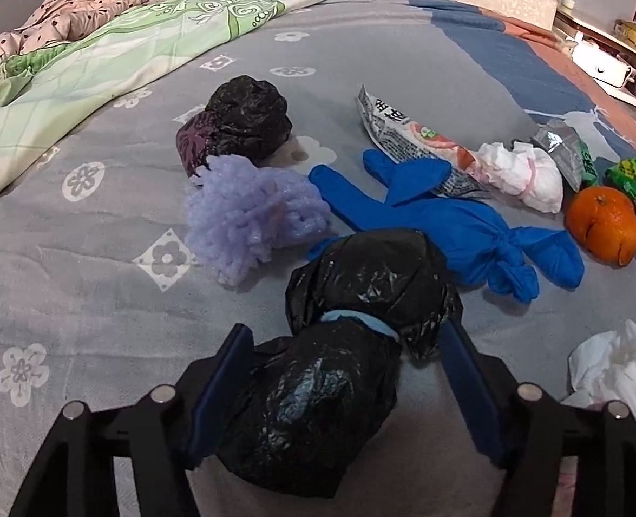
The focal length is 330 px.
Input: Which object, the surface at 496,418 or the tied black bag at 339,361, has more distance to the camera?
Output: I think the tied black bag at 339,361.
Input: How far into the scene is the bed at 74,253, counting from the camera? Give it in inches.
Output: Close to 7.3 in.
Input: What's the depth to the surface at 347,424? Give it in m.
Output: Somewhere near 0.103 m.
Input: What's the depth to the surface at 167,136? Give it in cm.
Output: Somewhere near 25.4 cm.
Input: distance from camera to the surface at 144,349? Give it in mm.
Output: 150 mm or so.
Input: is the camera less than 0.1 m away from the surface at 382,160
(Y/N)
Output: N.
